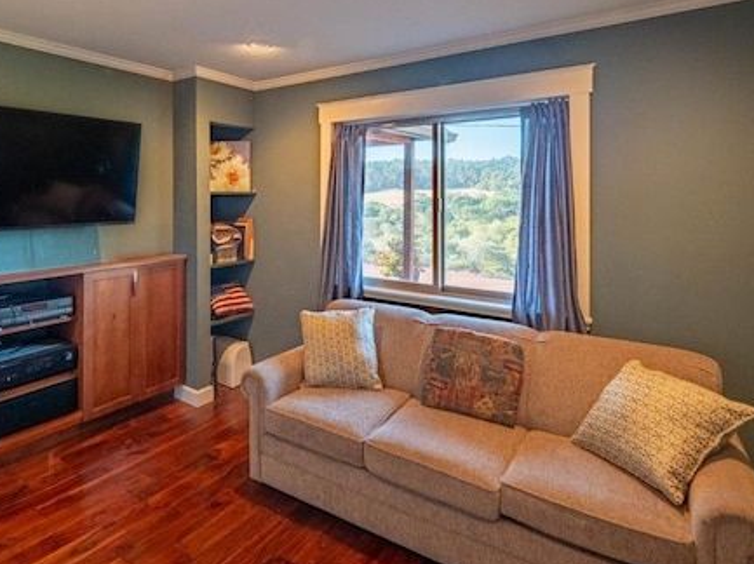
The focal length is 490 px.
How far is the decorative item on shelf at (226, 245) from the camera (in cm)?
397.7
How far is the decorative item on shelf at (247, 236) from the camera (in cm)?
411.3
